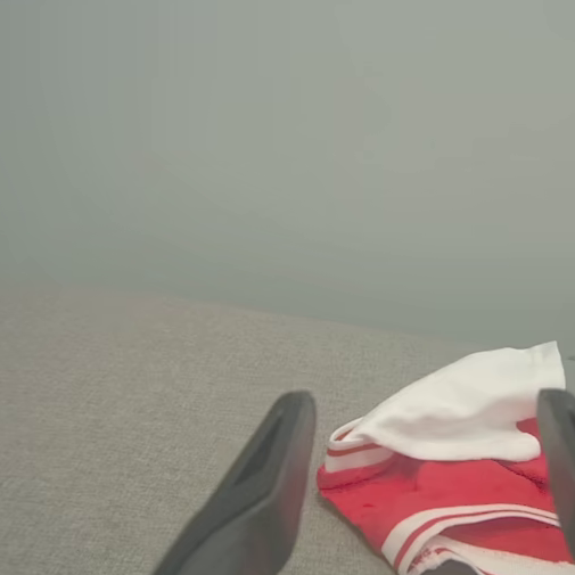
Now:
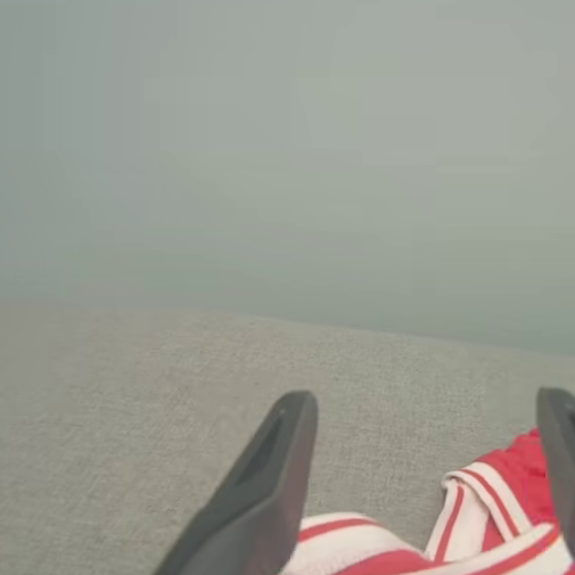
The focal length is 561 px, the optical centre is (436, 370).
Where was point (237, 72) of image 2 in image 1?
[200, 105]
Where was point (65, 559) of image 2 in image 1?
[77, 433]
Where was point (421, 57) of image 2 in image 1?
[358, 102]
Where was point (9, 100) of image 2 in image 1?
out of view
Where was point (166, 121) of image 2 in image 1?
[134, 142]
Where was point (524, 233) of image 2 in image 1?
[443, 252]
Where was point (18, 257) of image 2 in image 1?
out of view
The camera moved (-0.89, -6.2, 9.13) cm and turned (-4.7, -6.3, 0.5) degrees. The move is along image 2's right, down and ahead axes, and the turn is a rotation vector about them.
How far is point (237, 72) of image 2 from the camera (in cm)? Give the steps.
In image 1: (200, 105)
Lens distortion: too large to triangulate
Estimated depth ≈ 51.8 cm
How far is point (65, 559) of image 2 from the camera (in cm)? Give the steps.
In image 1: (77, 433)
Lens distortion: too large to triangulate
Estimated depth ≈ 20.8 cm
